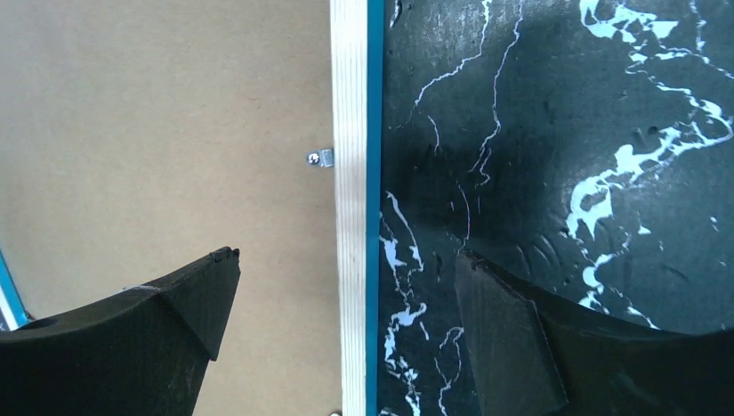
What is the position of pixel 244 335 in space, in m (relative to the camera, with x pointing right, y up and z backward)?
(-0.083, -0.086, -0.259)

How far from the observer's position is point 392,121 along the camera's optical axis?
0.574ft

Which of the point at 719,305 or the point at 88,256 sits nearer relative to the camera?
the point at 719,305

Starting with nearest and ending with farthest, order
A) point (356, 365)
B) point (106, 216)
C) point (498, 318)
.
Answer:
point (498, 318) → point (356, 365) → point (106, 216)

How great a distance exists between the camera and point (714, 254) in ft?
0.492

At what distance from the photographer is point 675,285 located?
159mm

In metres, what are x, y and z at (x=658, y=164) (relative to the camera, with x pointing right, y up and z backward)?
(0.111, 0.017, -0.146)

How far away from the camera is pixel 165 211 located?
243mm

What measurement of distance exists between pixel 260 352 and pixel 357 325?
83 millimetres

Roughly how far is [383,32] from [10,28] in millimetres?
235

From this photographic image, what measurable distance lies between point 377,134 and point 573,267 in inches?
4.17

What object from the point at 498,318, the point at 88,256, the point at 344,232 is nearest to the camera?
the point at 498,318

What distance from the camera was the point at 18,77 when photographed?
24.3cm

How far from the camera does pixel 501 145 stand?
0.533 feet

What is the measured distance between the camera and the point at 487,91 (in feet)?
0.515

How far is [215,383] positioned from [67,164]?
188mm

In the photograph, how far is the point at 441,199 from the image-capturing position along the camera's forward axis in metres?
0.180

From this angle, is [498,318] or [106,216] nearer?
[498,318]

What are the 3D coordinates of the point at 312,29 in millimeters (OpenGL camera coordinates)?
(-24, 79, -171)

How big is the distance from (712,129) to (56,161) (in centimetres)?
35.8

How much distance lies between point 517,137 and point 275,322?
17.9 centimetres

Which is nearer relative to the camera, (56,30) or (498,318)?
(498,318)

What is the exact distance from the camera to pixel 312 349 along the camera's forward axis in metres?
0.242
